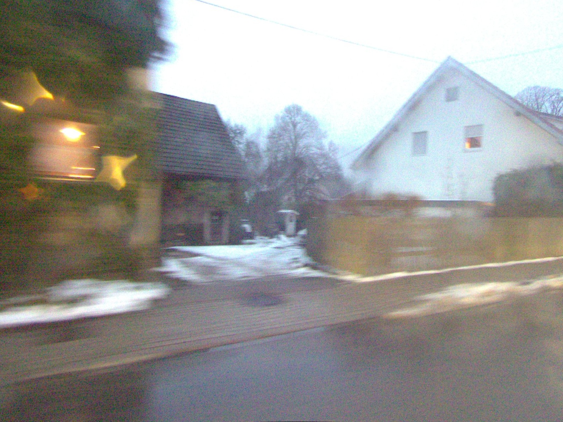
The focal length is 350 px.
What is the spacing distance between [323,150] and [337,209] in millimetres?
34524

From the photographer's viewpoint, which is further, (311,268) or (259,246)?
(259,246)

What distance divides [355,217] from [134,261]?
4.41 meters

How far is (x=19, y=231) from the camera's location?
5612 millimetres

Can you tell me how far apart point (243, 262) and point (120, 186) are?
219 inches

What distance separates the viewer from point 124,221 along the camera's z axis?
21.7ft

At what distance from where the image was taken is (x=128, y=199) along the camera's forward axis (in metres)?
6.67

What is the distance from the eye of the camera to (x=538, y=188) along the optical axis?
11420 millimetres

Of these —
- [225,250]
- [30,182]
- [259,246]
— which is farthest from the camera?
[259,246]

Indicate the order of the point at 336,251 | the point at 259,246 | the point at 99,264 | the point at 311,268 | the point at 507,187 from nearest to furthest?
the point at 99,264 < the point at 336,251 < the point at 311,268 < the point at 507,187 < the point at 259,246

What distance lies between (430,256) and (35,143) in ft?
25.9

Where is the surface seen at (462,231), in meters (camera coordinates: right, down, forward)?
(4.57, 0.51, 8.52)

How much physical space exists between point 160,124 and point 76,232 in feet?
8.02

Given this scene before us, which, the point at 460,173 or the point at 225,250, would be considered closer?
the point at 225,250

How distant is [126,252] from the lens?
6.56 metres

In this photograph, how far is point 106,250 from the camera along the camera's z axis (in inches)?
250

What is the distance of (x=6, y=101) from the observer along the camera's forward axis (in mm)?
5191

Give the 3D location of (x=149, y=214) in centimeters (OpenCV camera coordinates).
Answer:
(-258, 7, 694)

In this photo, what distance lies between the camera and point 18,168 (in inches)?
207

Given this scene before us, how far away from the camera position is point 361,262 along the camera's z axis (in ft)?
22.8

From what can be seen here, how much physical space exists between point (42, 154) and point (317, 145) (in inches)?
1444

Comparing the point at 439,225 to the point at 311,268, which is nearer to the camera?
the point at 439,225

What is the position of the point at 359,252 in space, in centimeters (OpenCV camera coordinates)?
(158, 82, 696)
